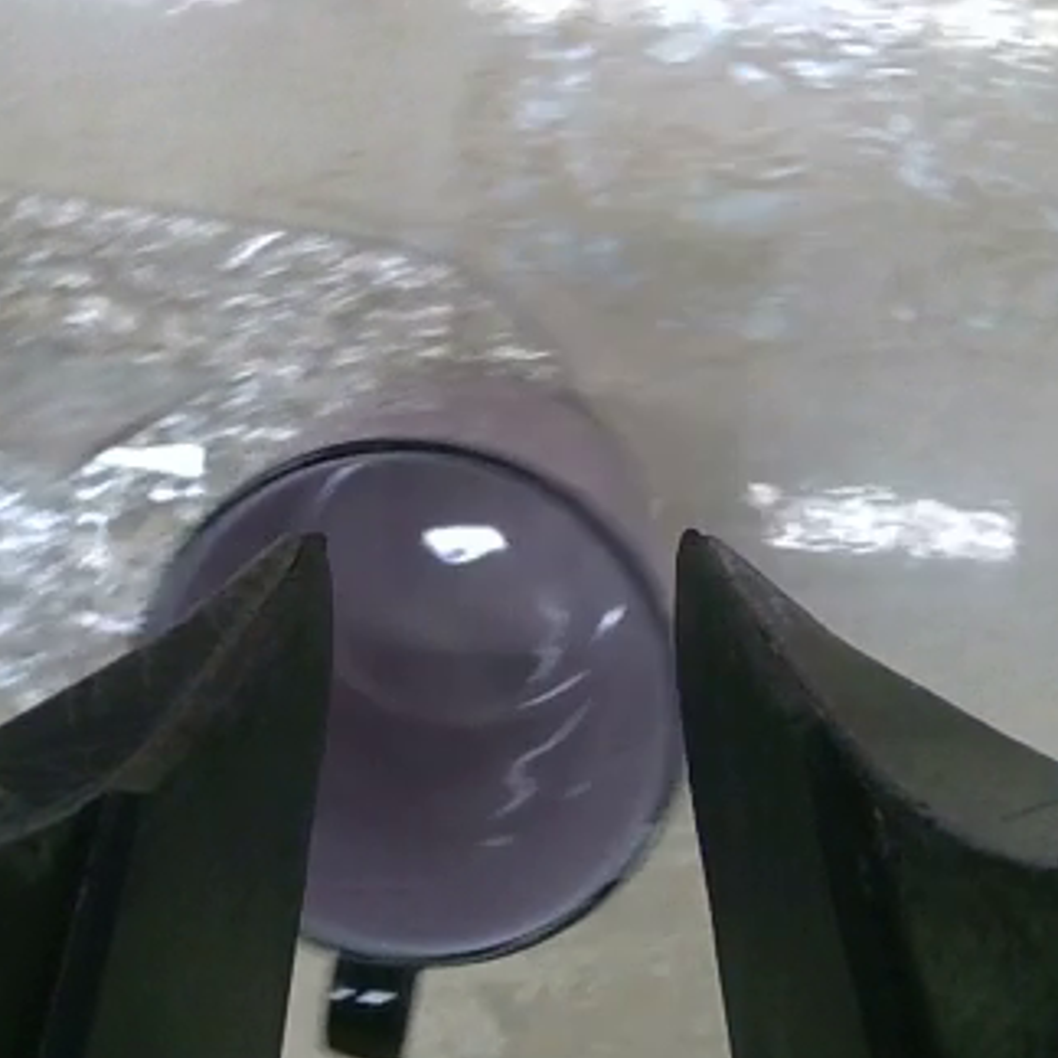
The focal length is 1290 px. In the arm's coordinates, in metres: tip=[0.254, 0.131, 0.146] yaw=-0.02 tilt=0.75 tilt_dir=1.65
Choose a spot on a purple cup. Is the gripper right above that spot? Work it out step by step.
Purple cup: pixel (504, 739)
Spot straight below the gripper: (538, 477)
Gap right in the image ≈ -0.006 m
Gap up in the image ≈ -0.044 m
Image right, in the arm's axes = (cos(yaw), sin(yaw)) = (cos(-0.02), sin(-0.02)) = (1.000, -0.020)
Image up, in the arm's axes = (-sin(yaw), cos(yaw)) = (0.020, 1.000)
Move = gap right · image right + gap up · image up = -0.006 · (1.000, -0.020) + (-0.044) · (0.020, 1.000) = (-0.007, -0.044) m
Target = tip + move = (0.254, 0.131) + (-0.007, -0.044) = (0.247, 0.087) m
Length of the move = √((-0.007)² + (-0.044)²) = 0.045 m
Lined up (within 0.02 m)? 0.045 ≥ 0.02, so no
